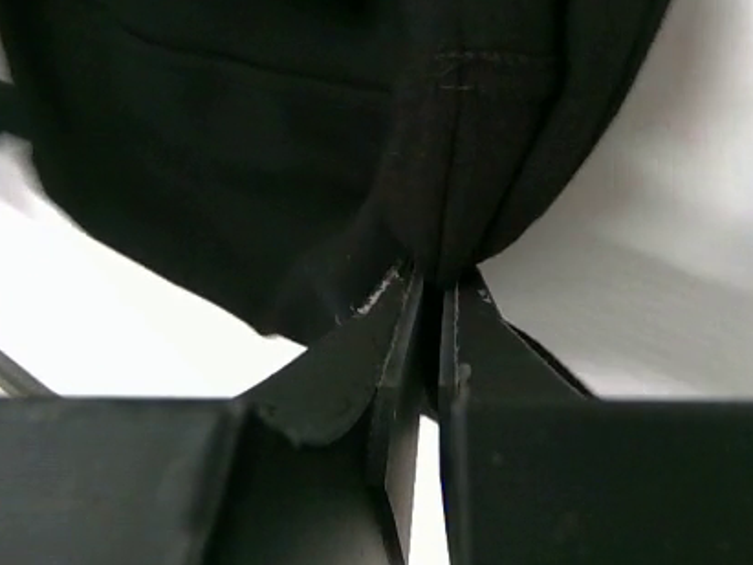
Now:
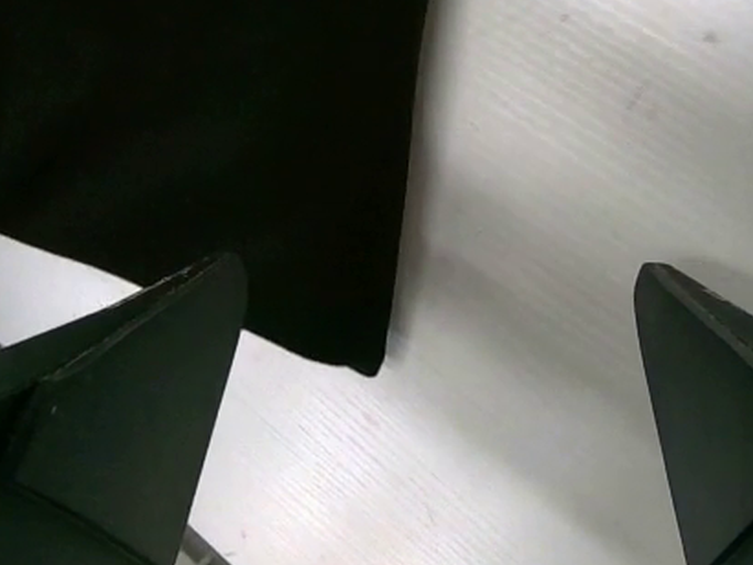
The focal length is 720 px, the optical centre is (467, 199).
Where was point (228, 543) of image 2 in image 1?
hidden
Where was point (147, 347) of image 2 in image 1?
on the gripper
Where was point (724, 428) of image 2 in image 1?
on the gripper
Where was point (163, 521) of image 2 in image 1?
on the gripper
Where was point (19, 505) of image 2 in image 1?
on the gripper
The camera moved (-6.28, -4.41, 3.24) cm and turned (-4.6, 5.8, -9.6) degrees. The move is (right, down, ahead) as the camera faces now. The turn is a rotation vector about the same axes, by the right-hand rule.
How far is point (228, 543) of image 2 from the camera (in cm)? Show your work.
In image 1: hidden, so can't triangulate
Depth by eye ≈ 31.8 cm
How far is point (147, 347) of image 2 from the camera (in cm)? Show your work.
In image 1: it moves with the camera, so can't triangulate
Depth by eye ≈ 10.5 cm
